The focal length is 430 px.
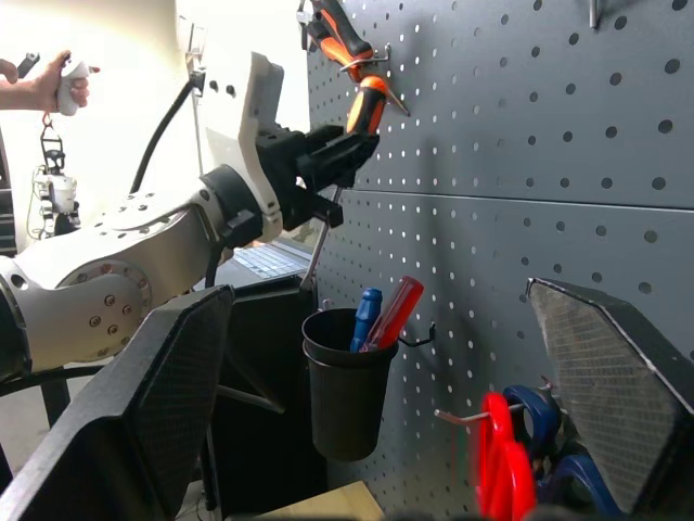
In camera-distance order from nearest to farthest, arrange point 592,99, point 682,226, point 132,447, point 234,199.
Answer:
point 132,447 → point 682,226 → point 592,99 → point 234,199

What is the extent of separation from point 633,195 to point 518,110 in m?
0.090

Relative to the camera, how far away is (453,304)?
0.337 meters

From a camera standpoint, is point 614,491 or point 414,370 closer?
point 614,491

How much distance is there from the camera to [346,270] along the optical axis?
544 mm

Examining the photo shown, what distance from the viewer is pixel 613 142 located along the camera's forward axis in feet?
0.674

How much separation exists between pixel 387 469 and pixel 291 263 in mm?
429

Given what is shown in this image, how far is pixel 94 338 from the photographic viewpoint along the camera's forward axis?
0.206 meters

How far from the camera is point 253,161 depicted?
251 mm

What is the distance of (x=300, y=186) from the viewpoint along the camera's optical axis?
0.932 ft

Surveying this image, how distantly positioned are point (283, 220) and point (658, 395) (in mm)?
231

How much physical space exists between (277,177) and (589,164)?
17.4cm

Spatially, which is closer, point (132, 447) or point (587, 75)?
point (132, 447)

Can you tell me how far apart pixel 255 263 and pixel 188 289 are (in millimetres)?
593

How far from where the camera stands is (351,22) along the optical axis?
43.4cm

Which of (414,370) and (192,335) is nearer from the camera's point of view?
(192,335)

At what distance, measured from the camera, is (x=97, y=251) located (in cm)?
20.9

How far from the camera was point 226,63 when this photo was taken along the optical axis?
238 millimetres

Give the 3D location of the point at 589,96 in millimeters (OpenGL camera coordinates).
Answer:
(126, 83, -215)

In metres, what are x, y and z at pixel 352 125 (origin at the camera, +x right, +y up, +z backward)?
(0.009, 0.098, -0.310)

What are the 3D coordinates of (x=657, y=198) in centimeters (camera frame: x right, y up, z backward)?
(14.2, 2.8, -18.9)

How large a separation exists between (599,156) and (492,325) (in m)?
0.130

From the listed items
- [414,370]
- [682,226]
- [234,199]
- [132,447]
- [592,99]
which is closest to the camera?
[132,447]
